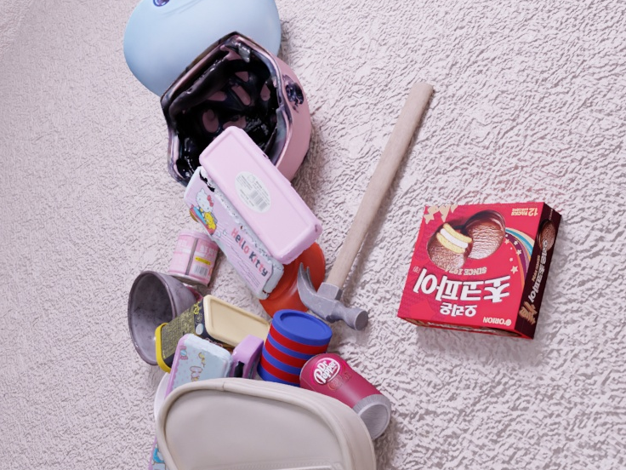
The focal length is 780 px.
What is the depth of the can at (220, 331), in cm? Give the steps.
Edge pixels: (156, 362), (268, 322)
Real size ≈ 16.0 cm
Apparent size = sqrt((268 - 156)^2 + (362 - 322)^2) = 119 px
Depth = focal length * real size / apparent size = 780 * 16.0 / 119 = 104.9 cm
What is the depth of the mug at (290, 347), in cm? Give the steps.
Edge pixels: (306, 312), (282, 383)
Real size ≈ 9.3 cm
Apparent size = sqrt((306 - 282)^2 + (383 - 312)^2) = 75 px
Depth = focal length * real size / apparent size = 780 * 9.3 / 75 = 96.7 cm
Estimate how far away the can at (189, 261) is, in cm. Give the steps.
Edge pixels: (202, 232), (185, 283)
Real size ≈ 8.5 cm
Apparent size = sqrt((202 - 185)^2 + (283 - 232)^2) = 54 px
Depth = focal length * real size / apparent size = 780 * 8.5 / 54 = 122.8 cm
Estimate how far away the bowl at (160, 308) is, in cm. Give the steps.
Edge pixels: (180, 281), (137, 353)
Real size ≈ 12.9 cm
Apparent size = sqrt((180 - 137)^2 + (353 - 281)^2) = 84 px
Depth = focal length * real size / apparent size = 780 * 12.9 / 84 = 119.8 cm
